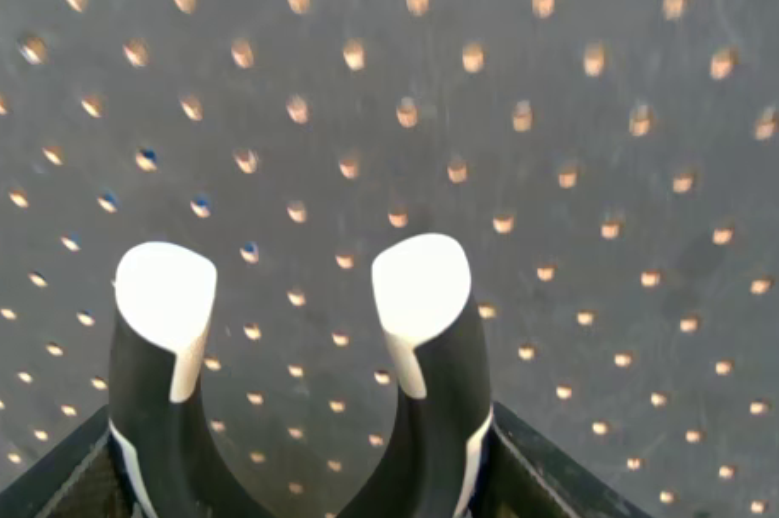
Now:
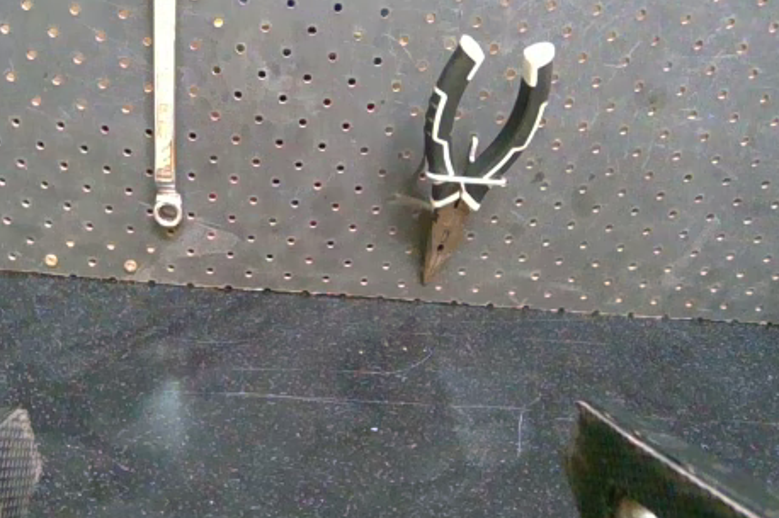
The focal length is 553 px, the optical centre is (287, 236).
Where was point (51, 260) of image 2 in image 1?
out of view
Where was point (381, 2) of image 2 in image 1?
hidden
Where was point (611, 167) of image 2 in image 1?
out of view
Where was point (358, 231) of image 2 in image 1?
out of view
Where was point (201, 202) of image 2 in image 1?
out of view
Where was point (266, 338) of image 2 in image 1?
out of view
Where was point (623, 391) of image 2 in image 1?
out of view
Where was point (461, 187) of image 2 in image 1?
out of view
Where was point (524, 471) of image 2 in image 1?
out of view
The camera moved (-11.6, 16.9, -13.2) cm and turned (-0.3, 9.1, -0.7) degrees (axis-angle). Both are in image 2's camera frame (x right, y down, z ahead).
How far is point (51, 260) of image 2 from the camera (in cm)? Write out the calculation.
In image 1: out of view, so can't triangulate
Estimated depth ≈ 36.4 cm
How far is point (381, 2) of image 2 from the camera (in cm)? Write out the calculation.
In image 1: hidden, so can't triangulate
Estimated depth ≈ 29.7 cm
